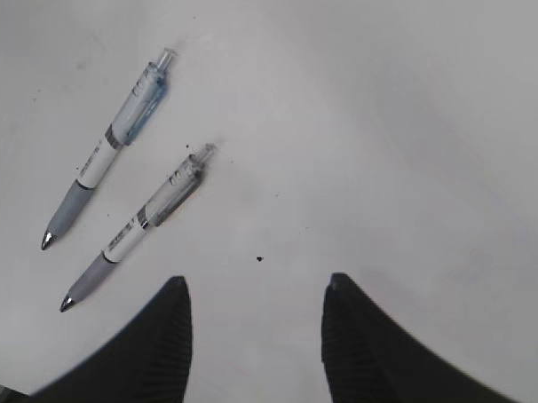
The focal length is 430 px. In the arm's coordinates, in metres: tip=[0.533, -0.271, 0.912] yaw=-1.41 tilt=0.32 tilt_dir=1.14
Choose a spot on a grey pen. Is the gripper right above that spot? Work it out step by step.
Grey pen: at (184, 181)
Where the gripper would land: (310, 189)
Offset right in the picture ≈ -0.070 m
Offset up in the picture ≈ 0.002 m
Picture right, in the arm's axes = (cos(yaw), sin(yaw)) = (cos(-1.41), sin(-1.41)) = (0.160, -0.987)
Picture up, in the arm's axes = (-sin(yaw), cos(yaw)) = (0.987, 0.160)
Move = offset right × picture right + offset up × picture up = -0.070 × (0.160, -0.987) + 0.002 × (0.987, 0.160) = (-0.009, 0.069) m
Goal = tip + move = (0.533, -0.271) + (-0.009, 0.069) = (0.524, -0.202) m
Length of the move = √((-0.009)² + 0.069²) = 0.070 m
Lined up (within 0.02 m)? 0.070 ≥ 0.02, so no
